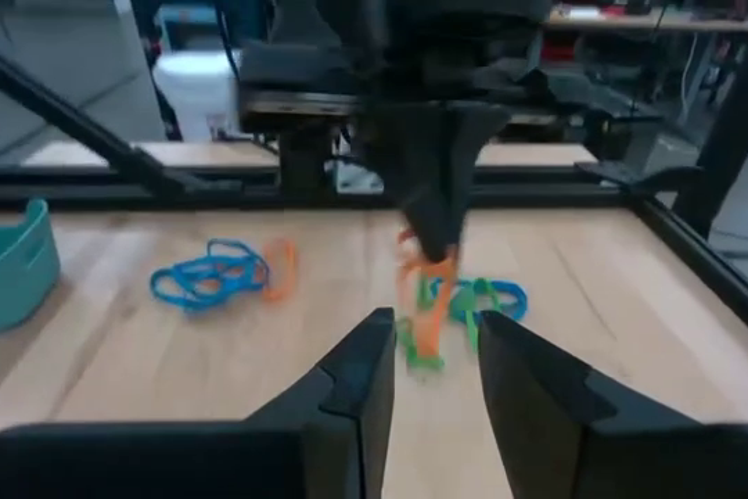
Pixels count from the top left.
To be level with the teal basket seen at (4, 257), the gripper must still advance 18.1cm.
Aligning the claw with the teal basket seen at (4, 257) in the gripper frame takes 27.2cm left and 5.2cm down.
